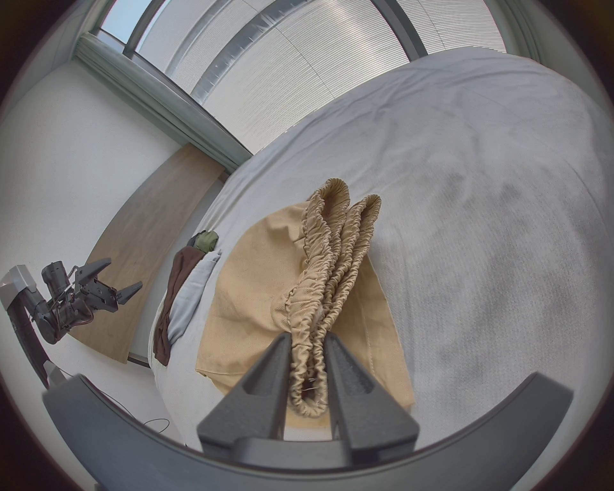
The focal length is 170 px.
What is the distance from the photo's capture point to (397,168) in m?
0.182

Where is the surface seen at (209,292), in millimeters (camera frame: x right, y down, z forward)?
(-232, 112, 355)

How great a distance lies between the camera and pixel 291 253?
15.4cm

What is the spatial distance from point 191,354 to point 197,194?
3.616ft

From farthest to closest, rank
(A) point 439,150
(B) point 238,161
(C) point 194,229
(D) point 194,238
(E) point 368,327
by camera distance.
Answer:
1. (B) point 238,161
2. (C) point 194,229
3. (D) point 194,238
4. (A) point 439,150
5. (E) point 368,327

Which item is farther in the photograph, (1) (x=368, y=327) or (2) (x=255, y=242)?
(2) (x=255, y=242)

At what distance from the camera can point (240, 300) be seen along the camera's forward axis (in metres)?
0.152

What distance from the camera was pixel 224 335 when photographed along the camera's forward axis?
146 millimetres

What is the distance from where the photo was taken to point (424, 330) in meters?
0.094

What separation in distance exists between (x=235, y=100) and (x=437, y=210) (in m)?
1.395

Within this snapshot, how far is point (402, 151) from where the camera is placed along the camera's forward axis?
0.192m

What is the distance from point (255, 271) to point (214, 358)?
0.102 meters

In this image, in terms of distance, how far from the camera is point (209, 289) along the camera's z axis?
36.6 centimetres

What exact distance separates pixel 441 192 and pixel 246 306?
0.705ft

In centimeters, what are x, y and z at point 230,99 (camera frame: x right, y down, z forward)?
(-53.8, -103.9, 87.6)

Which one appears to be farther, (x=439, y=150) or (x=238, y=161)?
(x=238, y=161)

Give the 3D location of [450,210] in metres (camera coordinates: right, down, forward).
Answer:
(0.128, -0.031, 0.117)

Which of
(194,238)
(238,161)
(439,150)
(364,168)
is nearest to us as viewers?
(439,150)

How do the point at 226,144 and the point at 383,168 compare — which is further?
the point at 226,144

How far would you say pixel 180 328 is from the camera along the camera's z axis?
350 mm

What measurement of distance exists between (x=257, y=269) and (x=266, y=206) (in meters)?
0.241

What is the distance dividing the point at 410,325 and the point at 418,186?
138 mm

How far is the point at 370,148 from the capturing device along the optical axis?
0.245 metres
